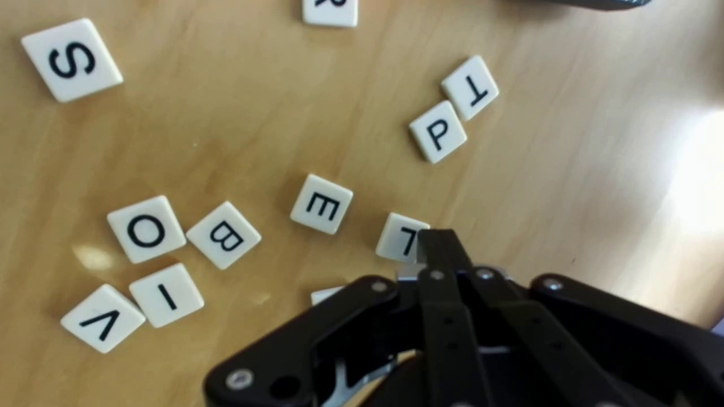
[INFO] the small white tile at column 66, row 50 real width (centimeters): 1.9
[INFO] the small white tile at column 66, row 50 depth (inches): 4.6
